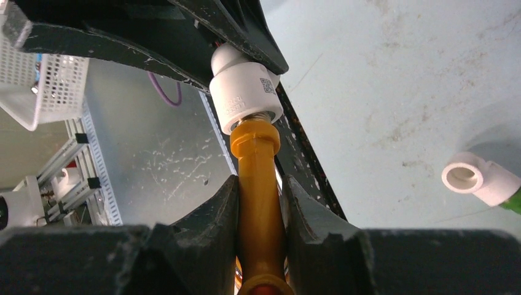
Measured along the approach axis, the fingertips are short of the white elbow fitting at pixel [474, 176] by 6.1 centimetres.
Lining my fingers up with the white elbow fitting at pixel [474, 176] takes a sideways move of 21.1 centimetres to the right.
